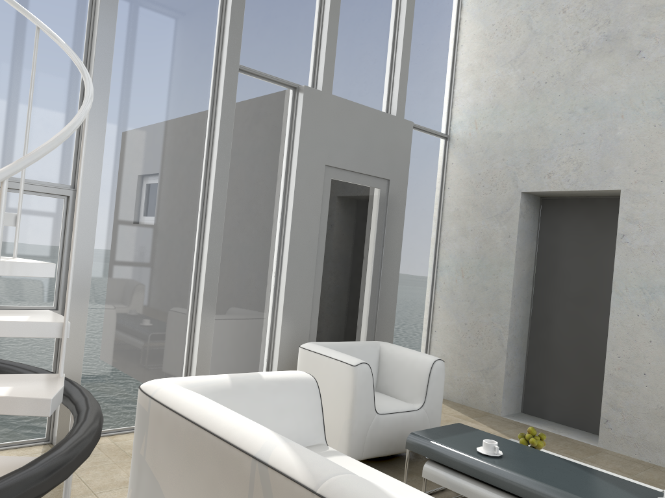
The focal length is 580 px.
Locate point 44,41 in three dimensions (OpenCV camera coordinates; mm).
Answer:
(-1749, -1260, 3498)

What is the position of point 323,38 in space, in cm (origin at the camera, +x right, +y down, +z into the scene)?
(-8, -177, 483)

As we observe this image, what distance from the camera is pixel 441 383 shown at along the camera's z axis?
3976 mm

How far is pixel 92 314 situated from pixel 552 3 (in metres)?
4.73

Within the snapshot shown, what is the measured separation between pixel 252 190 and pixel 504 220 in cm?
246

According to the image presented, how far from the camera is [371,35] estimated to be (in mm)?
5279

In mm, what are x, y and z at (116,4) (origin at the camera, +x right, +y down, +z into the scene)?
(-1369, -1555, 3652)

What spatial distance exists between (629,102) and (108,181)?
4.07 meters

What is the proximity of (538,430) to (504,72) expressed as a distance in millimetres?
3357

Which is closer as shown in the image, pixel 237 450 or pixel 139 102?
pixel 237 450

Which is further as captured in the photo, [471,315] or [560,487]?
[471,315]

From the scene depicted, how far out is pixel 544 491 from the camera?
2620mm

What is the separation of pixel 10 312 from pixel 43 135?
165 centimetres

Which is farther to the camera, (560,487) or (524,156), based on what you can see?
(524,156)

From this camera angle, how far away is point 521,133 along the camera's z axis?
541 cm

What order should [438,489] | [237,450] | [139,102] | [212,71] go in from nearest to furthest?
[237,450], [438,489], [139,102], [212,71]

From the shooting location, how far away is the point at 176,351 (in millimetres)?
4180

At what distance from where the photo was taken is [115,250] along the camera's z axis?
12.6 ft

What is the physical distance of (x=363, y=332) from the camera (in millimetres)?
5307

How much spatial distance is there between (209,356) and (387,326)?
1.89 m

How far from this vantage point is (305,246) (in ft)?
15.6

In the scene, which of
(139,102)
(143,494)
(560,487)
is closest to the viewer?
(143,494)

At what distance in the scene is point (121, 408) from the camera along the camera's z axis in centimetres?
393
